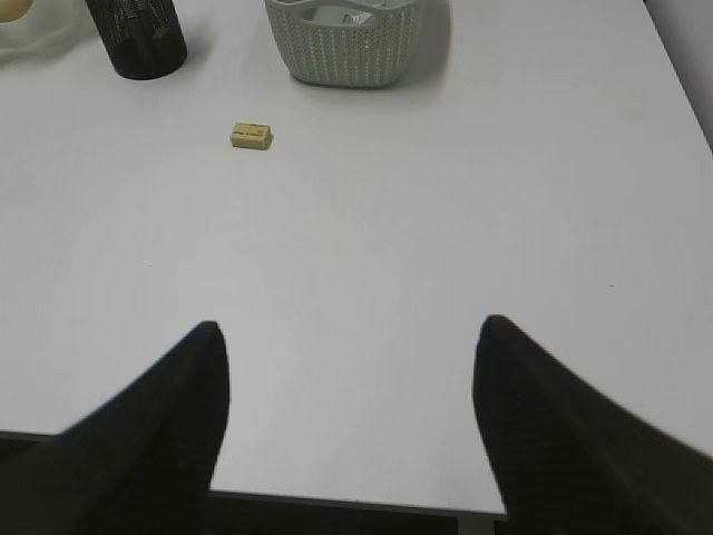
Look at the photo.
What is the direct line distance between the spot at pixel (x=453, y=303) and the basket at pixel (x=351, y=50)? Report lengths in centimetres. approx. 25.6 cm
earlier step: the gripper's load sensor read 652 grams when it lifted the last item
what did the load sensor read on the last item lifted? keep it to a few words 652 grams
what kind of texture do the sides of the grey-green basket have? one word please woven
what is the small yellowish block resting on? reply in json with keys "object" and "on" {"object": "small yellowish block", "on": "white table"}
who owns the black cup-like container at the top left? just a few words can't tell from the photo
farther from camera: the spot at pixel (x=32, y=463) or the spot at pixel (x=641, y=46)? the spot at pixel (x=641, y=46)
